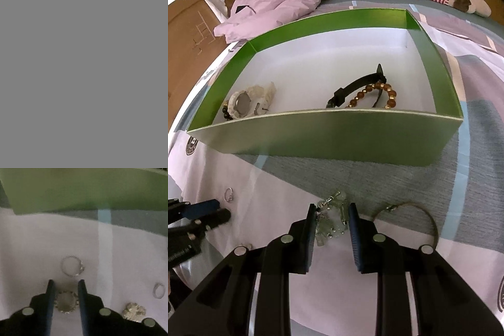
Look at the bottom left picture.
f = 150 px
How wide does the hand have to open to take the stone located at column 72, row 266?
2.0 centimeters
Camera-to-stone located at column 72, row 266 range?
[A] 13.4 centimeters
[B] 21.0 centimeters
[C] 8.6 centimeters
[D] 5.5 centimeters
A
